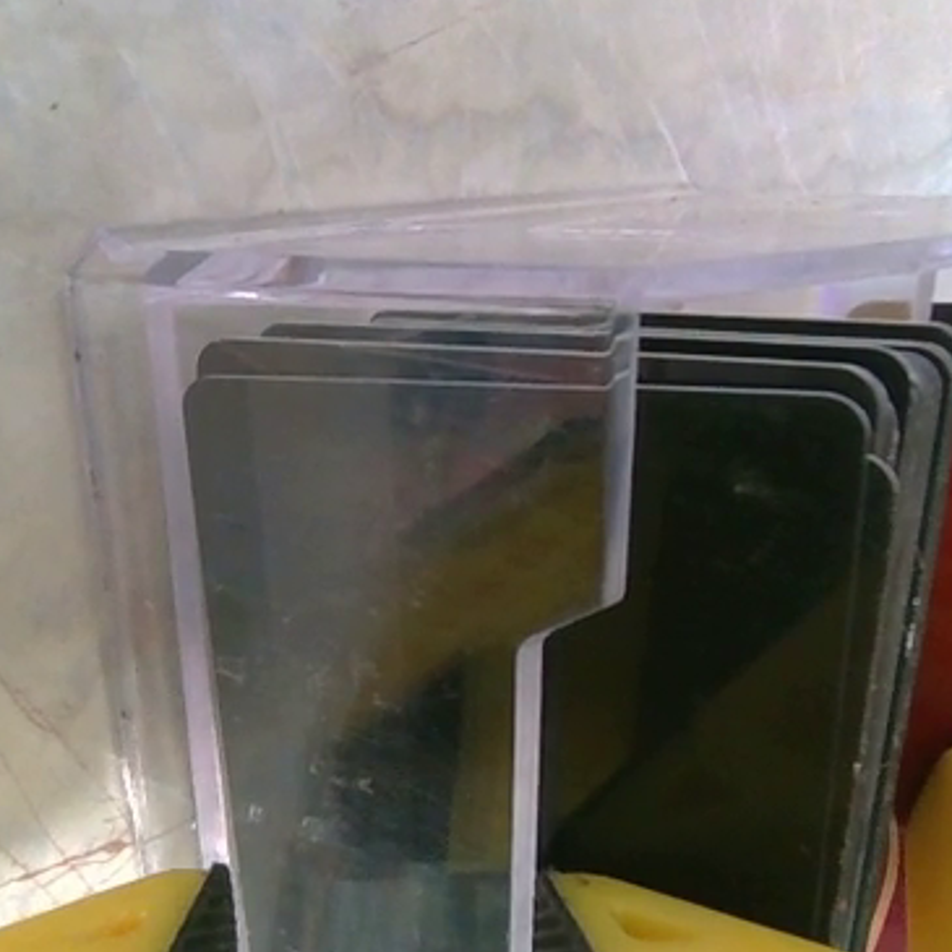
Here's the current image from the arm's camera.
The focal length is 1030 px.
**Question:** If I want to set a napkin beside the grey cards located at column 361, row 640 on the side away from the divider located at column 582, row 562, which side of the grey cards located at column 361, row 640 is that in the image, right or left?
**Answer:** left

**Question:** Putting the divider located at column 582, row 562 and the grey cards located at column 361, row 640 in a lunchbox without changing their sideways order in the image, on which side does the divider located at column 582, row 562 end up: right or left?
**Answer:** right

